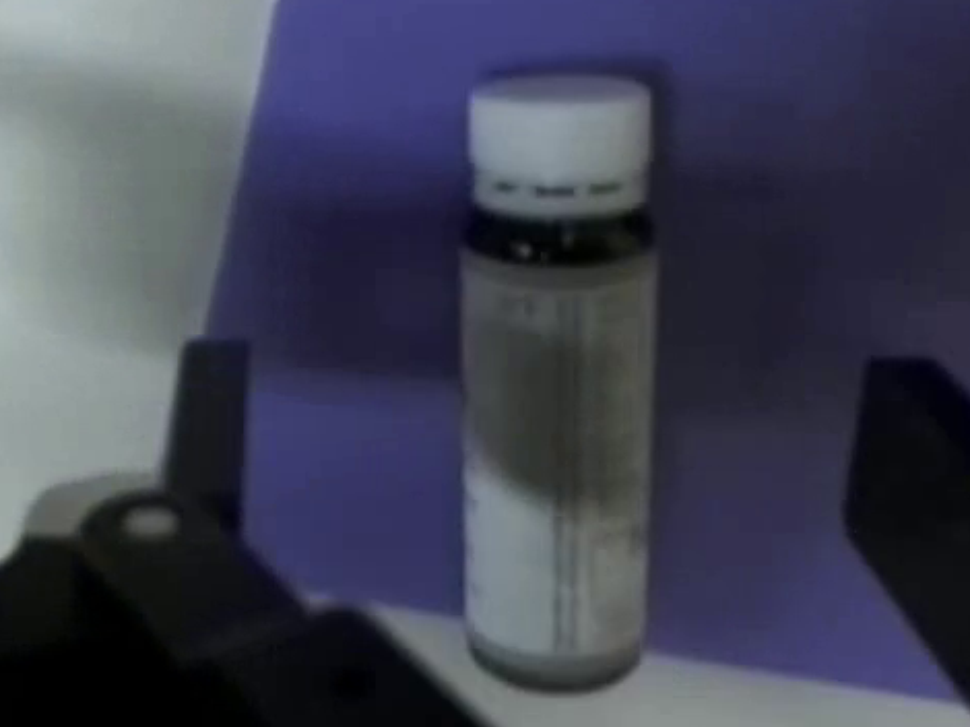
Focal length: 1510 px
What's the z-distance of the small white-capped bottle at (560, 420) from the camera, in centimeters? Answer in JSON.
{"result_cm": 19.7}
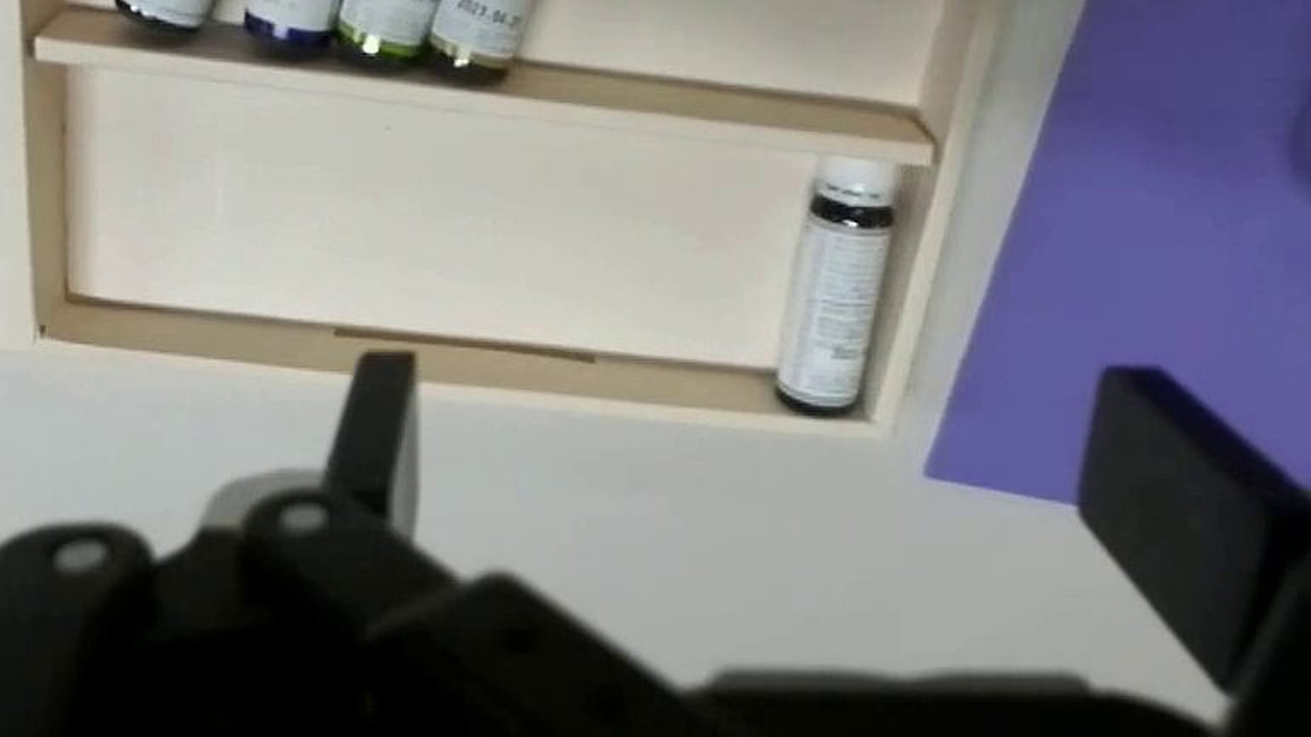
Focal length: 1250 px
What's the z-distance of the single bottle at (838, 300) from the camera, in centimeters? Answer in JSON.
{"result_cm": 36.2}
